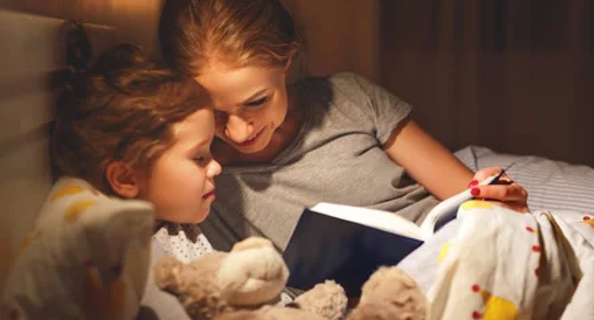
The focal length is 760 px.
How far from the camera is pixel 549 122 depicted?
168 cm

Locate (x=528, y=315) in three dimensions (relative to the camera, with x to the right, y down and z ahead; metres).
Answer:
(0.27, 0.18, 0.86)

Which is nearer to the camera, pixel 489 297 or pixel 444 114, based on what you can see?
pixel 489 297

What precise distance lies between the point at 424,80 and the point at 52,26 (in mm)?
883

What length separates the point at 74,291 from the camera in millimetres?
748

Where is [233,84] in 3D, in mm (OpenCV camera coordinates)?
(-83, -99, 991)

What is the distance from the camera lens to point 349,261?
38.9 inches

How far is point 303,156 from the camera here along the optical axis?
43.7 inches

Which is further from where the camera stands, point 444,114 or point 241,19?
point 444,114

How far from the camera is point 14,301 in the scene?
75 cm

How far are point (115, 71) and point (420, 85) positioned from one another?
85cm

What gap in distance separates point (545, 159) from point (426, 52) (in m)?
0.33

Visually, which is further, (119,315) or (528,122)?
(528,122)

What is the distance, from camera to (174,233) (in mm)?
963

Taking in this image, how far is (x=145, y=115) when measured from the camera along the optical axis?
2.84 ft

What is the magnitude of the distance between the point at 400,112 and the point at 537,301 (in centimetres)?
46

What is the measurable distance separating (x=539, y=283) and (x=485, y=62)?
33.2 inches

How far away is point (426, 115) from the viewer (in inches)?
64.5

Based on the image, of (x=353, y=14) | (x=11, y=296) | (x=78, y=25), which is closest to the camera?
(x=11, y=296)

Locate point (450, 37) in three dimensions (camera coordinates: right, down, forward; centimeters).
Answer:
(33, -26, 159)

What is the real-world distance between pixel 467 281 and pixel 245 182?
14.0 inches

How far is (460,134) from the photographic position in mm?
1656

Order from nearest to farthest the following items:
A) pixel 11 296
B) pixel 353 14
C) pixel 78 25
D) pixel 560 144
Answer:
1. pixel 11 296
2. pixel 78 25
3. pixel 353 14
4. pixel 560 144
